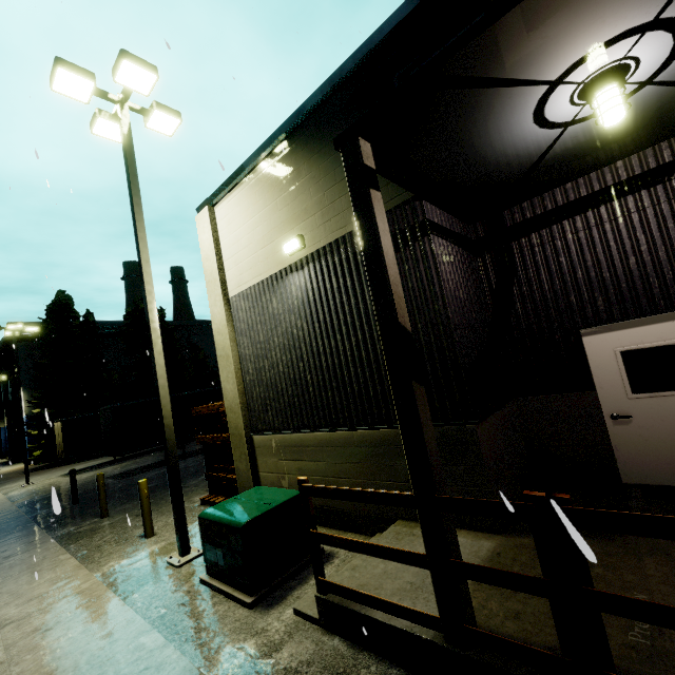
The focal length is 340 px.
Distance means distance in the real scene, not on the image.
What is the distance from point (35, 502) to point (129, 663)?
16209 millimetres

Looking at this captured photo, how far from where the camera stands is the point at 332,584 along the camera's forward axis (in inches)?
154

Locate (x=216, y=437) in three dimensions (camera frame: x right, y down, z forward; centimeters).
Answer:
(-337, 278, 943)

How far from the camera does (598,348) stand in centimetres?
546

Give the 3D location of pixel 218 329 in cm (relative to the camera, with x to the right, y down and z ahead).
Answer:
(-305, -20, 869)

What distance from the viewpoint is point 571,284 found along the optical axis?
18.3 feet

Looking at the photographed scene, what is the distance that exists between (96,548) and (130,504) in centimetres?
366

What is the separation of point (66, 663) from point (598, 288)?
29.0 feet

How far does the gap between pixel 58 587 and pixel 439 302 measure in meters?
8.24

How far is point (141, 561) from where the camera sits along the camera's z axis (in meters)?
6.86

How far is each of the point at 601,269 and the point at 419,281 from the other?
9.55 feet

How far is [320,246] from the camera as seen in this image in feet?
21.3

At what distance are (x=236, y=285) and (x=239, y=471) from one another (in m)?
4.63

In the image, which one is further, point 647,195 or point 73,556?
point 73,556

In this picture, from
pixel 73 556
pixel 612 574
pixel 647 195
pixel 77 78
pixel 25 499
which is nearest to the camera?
pixel 612 574

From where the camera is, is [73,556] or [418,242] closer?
[418,242]

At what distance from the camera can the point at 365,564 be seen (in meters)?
4.52

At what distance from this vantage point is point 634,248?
5.05 metres

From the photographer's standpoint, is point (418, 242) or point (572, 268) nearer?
point (418, 242)

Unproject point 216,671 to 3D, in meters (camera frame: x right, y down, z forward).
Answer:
(-1.34, 3.71, 3.75)

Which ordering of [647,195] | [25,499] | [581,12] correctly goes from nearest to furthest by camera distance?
[581,12]
[647,195]
[25,499]

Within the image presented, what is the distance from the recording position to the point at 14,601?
5836 mm

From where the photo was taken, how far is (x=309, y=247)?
6.69 meters
